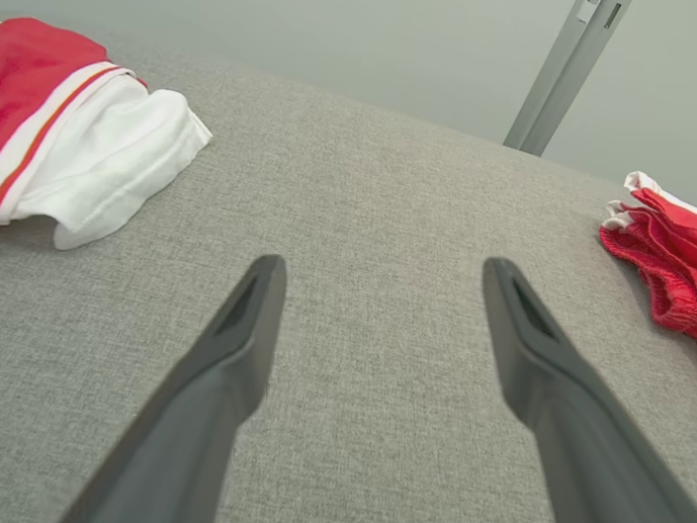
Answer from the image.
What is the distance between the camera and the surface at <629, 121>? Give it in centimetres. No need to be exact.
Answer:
77 cm
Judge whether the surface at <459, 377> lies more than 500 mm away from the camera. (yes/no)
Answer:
no
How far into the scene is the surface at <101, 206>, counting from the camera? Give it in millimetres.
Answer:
218 mm
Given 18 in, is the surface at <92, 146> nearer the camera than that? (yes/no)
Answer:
yes
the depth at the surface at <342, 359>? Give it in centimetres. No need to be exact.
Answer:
22 cm
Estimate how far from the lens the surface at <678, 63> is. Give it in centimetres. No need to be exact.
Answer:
70 cm
